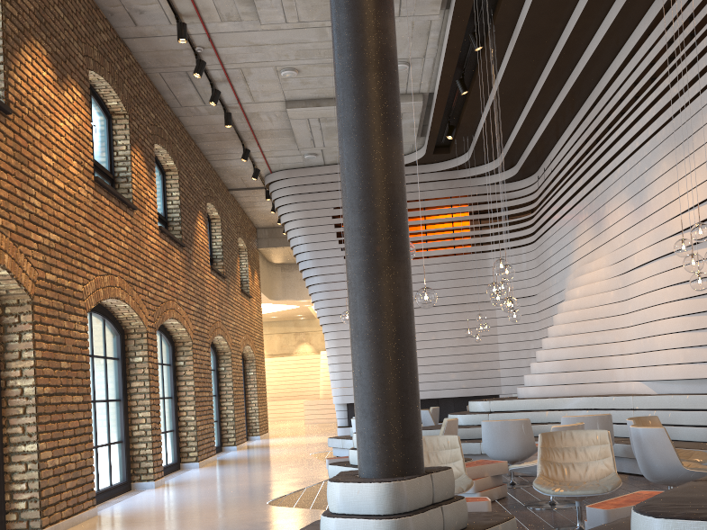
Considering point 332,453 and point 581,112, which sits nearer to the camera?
point 581,112

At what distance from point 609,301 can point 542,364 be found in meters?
1.46

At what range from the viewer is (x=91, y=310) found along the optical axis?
9.95m

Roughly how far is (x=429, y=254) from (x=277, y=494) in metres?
8.74

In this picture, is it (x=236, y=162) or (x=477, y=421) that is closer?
(x=477, y=421)

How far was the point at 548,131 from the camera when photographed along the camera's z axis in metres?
13.8

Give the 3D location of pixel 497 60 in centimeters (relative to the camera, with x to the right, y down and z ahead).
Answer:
(215, -302, 1212)

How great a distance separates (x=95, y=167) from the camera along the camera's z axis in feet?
34.4

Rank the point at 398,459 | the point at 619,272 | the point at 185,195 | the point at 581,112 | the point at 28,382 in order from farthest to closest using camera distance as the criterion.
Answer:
the point at 185,195 > the point at 581,112 > the point at 619,272 > the point at 28,382 > the point at 398,459

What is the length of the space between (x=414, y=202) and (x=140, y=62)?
7150mm

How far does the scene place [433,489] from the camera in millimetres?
4321

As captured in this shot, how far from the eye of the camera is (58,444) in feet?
25.4

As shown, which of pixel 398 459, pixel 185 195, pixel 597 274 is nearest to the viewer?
pixel 398 459

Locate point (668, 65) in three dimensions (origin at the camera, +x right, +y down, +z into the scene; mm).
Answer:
(3623, -2284, 9278)

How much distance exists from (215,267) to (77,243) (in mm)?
9018

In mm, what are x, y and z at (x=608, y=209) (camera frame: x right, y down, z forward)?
(3562, -774, 11112)

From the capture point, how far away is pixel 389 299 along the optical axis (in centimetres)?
438

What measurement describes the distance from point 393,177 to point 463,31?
7.23 meters

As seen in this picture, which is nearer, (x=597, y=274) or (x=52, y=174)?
(x=52, y=174)

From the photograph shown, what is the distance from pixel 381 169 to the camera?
449 cm

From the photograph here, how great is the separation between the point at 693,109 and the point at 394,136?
16.3 feet

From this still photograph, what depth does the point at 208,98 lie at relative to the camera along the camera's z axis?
13.5m

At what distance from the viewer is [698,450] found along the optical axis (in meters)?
7.90
